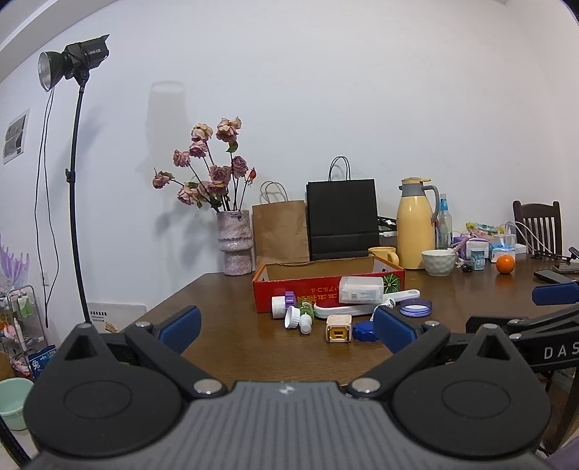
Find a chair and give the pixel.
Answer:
(539, 227)

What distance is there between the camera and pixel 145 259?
1.115 m

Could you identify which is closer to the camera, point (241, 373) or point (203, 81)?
point (241, 373)

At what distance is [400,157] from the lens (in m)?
1.044

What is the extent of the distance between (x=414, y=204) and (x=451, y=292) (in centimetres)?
37.5

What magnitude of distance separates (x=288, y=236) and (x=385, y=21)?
1.225 metres

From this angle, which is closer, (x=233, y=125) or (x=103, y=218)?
(x=233, y=125)

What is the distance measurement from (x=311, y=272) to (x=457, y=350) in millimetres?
694

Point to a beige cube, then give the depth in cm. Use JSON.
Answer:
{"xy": [339, 328], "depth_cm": 39.7}

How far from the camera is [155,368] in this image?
0.067m

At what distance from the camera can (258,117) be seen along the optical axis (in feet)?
3.446

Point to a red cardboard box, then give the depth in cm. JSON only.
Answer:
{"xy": [289, 288], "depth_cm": 54.6}

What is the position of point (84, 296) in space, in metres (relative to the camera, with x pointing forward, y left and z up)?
(0.787, 0.764, -0.209)

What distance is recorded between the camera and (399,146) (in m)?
1.041

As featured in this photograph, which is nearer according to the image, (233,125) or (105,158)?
(233,125)

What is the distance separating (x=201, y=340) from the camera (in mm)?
436

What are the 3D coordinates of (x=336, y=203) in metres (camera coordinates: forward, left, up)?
(0.965, -0.176, 0.135)

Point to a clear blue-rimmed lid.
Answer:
(416, 307)

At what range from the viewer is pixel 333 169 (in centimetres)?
105.8

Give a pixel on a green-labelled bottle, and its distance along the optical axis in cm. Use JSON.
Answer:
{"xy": [308, 310], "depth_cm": 48.3}

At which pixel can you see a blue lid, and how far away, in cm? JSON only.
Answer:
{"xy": [366, 330], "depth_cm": 39.3}

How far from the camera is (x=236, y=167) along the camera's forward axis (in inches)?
34.65

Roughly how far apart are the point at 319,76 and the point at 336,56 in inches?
5.64
